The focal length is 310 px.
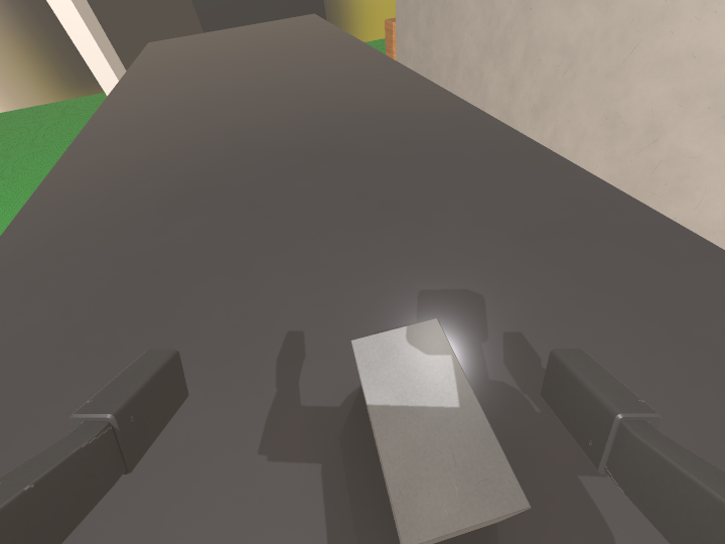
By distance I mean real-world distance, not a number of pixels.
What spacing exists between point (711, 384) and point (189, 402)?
0.251m

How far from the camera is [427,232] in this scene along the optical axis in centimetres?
23.4

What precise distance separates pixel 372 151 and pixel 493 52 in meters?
0.601

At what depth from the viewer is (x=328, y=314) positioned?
19.1cm

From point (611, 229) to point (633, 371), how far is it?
0.364ft

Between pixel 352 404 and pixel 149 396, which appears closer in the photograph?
pixel 149 396

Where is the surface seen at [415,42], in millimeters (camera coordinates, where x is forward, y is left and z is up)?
(1014, -171, 743)

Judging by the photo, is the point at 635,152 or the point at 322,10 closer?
the point at 635,152

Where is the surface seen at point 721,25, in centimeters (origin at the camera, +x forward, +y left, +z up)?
(36.3, -41.7, 28.6)

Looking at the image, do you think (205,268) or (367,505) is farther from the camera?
(205,268)

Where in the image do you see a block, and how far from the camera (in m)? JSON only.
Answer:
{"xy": [433, 436], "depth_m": 0.100}

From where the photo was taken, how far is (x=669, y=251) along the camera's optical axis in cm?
19.9

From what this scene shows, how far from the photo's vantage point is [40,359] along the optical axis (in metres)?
0.189

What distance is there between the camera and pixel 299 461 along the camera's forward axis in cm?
13.8

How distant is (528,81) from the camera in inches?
25.26

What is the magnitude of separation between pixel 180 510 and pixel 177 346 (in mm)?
85

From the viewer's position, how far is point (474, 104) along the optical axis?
823 mm

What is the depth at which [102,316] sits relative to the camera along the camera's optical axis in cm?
20.7
